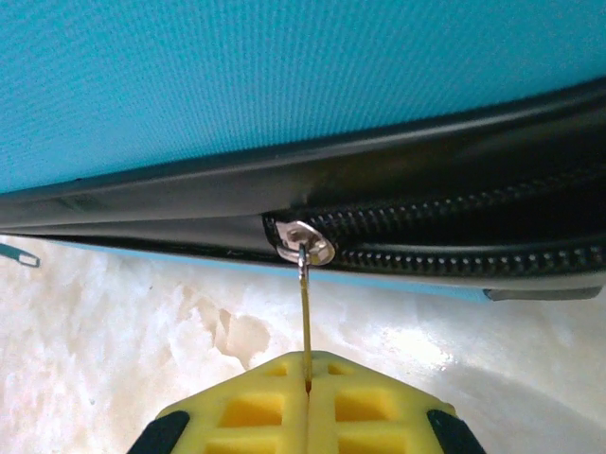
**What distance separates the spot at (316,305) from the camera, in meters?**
0.184 meters

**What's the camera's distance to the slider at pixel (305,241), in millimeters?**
82 millimeters

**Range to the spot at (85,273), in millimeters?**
300 millimeters

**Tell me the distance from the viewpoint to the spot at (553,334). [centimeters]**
13.2 centimeters

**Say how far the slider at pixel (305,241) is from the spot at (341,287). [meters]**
0.103 meters

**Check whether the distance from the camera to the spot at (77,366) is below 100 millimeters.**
No

